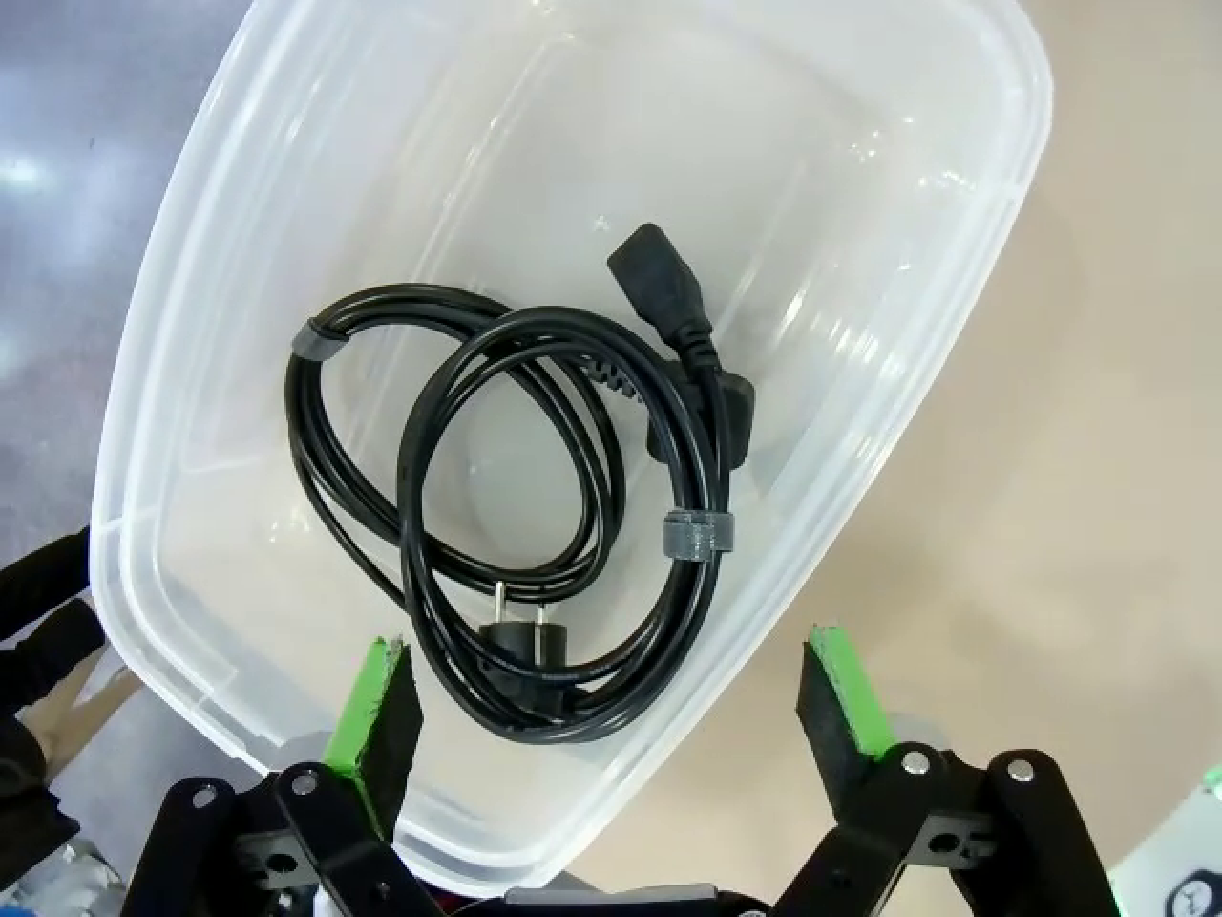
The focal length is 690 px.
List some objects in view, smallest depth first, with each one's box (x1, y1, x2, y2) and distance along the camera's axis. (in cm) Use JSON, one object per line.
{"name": "clear plastic bin", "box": [92, 0, 1052, 896], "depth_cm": 23.5}
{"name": "black power cable", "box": [284, 225, 748, 743], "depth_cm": 24.4}

